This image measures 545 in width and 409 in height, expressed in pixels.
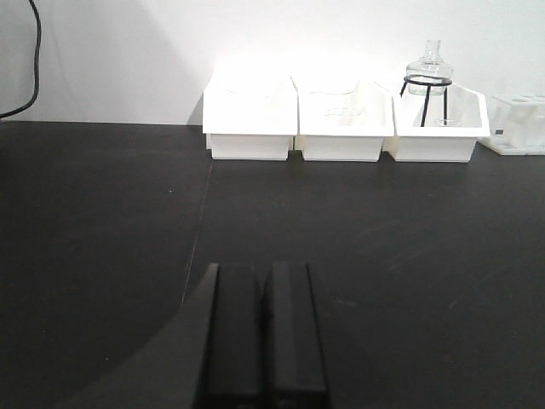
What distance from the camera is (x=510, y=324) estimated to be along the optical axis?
1.199ft

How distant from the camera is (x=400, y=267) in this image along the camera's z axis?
438 millimetres

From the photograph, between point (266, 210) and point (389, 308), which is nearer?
point (389, 308)

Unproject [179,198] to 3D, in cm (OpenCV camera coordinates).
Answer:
(-11.4, 1.7, 57.1)

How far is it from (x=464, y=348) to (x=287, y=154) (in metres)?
0.428

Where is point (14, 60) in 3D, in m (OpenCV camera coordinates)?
(-0.476, -0.241, 0.814)

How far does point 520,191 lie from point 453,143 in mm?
127

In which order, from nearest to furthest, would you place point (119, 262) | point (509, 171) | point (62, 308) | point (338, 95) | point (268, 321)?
point (268, 321) → point (62, 308) → point (119, 262) → point (509, 171) → point (338, 95)

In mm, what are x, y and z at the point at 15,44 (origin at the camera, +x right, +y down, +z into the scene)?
(-467, -266, 802)

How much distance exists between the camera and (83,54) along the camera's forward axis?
82.0 centimetres

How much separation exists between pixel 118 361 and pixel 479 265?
14.28 inches

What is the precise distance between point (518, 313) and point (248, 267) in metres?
0.367

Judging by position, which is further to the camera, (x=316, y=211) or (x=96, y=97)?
(x=96, y=97)

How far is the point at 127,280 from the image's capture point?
1.324 ft

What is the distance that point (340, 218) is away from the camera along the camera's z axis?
1.746 ft

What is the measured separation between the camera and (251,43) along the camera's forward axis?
824mm

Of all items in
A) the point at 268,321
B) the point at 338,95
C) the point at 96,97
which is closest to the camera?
the point at 268,321

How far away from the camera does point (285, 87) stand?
775mm

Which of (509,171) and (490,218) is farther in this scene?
(509,171)

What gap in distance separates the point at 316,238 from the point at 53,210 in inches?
12.83

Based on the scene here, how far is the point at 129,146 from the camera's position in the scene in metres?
0.747

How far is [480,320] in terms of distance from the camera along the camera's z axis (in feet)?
1.211

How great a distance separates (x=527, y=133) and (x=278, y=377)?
0.862m
